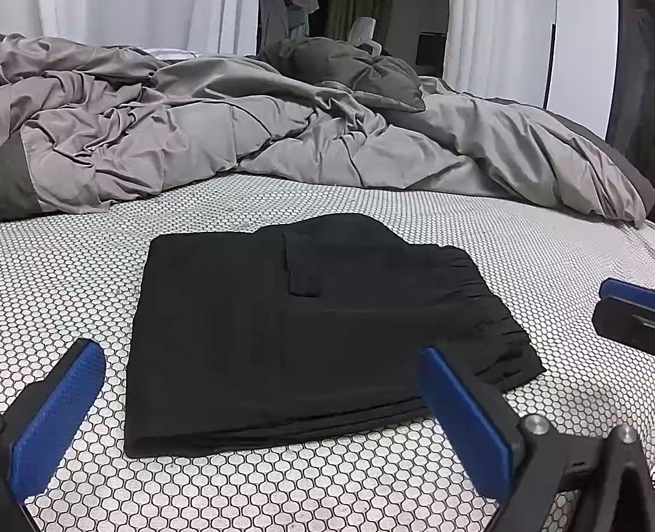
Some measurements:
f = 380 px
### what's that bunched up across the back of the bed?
It's a crumpled grey duvet.

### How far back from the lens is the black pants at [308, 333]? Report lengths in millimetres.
263 mm

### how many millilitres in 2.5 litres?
2500 millilitres

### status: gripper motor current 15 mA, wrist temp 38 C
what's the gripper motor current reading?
The gripper motor current is 15 mA.

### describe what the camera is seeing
A folded black garment lies on a bed with a white honeycomb-patterned sheet, with gripper fingers in the foreground and a grey duvet and curtains behind.

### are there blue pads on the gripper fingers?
Yes, the gripper fingers have blue pads.

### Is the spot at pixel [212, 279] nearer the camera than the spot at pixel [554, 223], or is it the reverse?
the spot at pixel [212, 279]

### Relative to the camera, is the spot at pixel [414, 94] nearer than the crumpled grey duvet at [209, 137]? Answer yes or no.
no

